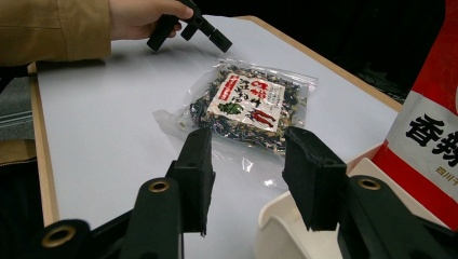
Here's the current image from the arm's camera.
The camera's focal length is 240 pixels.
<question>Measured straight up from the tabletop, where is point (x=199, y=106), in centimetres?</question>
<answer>About 1.9 cm</answer>
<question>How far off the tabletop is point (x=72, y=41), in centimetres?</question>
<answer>About 5.6 cm</answer>
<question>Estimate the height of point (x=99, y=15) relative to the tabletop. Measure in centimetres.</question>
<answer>About 9.1 cm</answer>
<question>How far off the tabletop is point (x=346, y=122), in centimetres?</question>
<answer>About 0.0 cm</answer>
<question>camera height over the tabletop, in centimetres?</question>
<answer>About 22.8 cm</answer>
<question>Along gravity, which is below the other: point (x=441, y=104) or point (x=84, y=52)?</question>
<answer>Point (x=84, y=52)</answer>
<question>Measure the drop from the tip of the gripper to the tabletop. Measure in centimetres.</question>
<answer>About 14.7 cm</answer>
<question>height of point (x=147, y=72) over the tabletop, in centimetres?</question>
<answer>About 0.0 cm</answer>
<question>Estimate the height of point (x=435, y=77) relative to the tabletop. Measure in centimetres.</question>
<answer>About 13.8 cm</answer>
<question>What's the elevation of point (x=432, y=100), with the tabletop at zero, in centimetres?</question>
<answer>About 12.0 cm</answer>
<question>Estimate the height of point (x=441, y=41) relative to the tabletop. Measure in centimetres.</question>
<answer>About 16.4 cm</answer>
